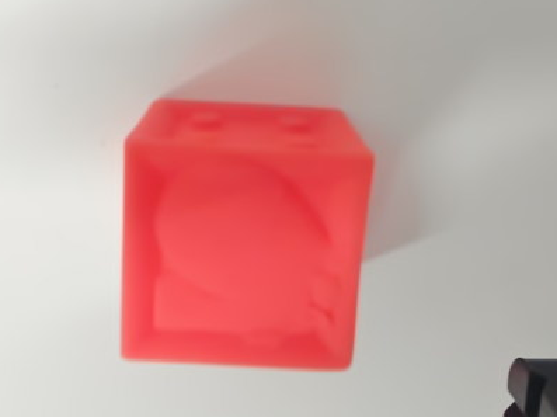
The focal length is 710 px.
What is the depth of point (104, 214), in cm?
20.7
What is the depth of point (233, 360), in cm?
16.5
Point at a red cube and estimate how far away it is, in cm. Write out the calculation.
Pixel: (249, 194)
Endpoints: (125, 228), (362, 241)
Span in the image = √((362 - 125)² + (241 - 228)²) = 237 px
Actual span ≈ 5.3 cm
Distance from the camera = focal length × actual span / span in the image = 710 × 5.3 / 237 = 15.9 cm
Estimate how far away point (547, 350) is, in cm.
21.9
